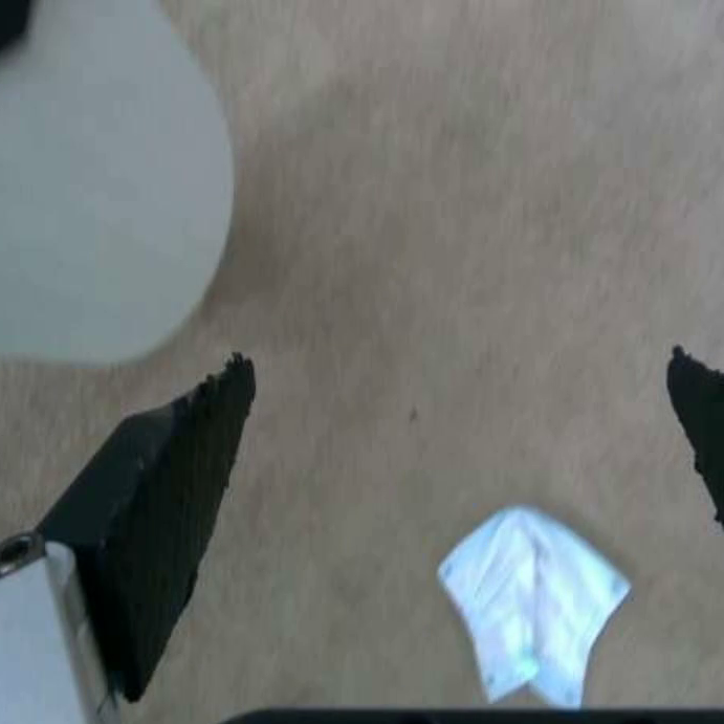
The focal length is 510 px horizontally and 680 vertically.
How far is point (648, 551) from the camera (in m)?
0.401
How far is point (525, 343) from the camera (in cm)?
46.0
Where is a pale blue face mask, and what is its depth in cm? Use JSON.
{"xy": [535, 595], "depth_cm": 38.4}
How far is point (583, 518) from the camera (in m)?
0.412
